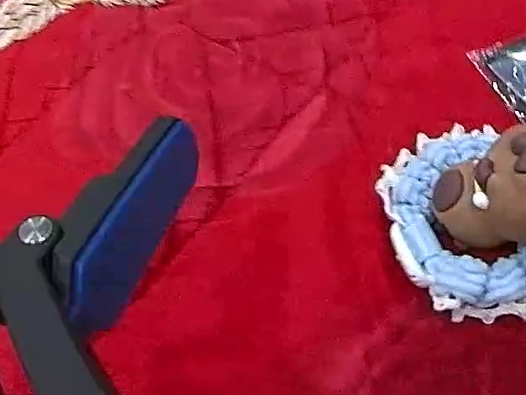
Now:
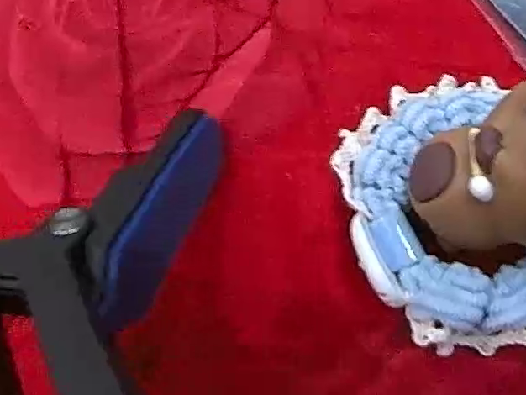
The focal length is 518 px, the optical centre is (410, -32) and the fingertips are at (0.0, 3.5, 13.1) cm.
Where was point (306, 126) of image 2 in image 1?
[354, 163]
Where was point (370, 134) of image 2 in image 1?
[403, 168]
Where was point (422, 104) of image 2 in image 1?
[439, 145]
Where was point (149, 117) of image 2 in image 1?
[232, 160]
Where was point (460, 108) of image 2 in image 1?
[467, 147]
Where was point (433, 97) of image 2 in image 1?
[448, 140]
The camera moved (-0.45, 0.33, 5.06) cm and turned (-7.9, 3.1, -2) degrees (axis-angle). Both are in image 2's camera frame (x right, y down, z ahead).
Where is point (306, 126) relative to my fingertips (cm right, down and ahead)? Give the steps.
In image 1: (354, 163)
Lens distortion: too large to triangulate
Estimated depth ≈ 12.0 cm
Right of the camera ≈ -2.5 cm
Down from the camera ≈ 3.8 cm
Offset = (right, down, depth) − fingertips = (-2.5, 3.8, 12.0) − (0.0, 3.5, 13.1) = (-2.5, 0.3, -1.1) cm
Between the fingers? maybe
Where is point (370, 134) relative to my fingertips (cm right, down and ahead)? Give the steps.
In image 1: (403, 168)
Lens distortion: too large to triangulate
Estimated depth ≈ 11.2 cm
Right of the camera = (x − centre x) × depth ÷ focal length = (370 − 410) × 11.2 ÷ 518 = -0.9 cm
Down from the camera = (y − centre y) × depth ÷ focal length = (134 − (-32)) × 11.2 ÷ 518 = 3.6 cm
Offset = (right, down, depth) − fingertips = (-0.9, 3.6, 11.2) − (0.0, 3.5, 13.1) = (-0.9, 0.1, -1.9) cm
Between the fingers? yes
